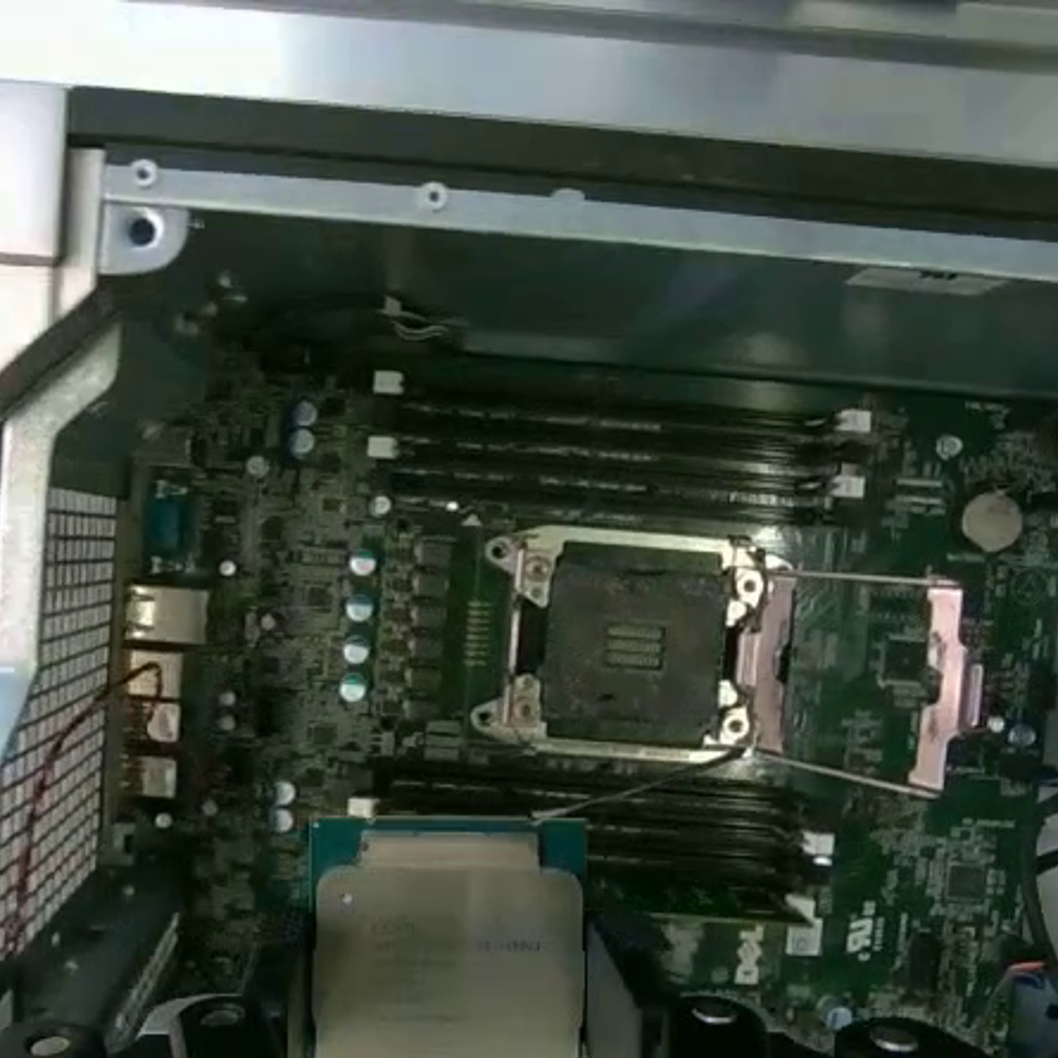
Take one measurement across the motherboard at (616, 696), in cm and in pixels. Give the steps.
Physical size ≈ 30.2 cm
Endpoints: (131, 658), (1041, 731)
Size in the image = sqrt((1041 - 131)^2 + (731 - 658)^2) = 913 px
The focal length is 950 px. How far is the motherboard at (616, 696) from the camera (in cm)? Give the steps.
Distance = focal length * physical size / size in the image = 950 * 30.2 / 913 = 31.4 cm
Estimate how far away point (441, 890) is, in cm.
15.2
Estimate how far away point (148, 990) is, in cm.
27.1
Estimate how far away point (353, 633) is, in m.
0.315
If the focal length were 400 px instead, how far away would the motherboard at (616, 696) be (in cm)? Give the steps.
Distance = focal length * physical size / size in the image = 400 * 30.2 / 913 = 13.2 cm
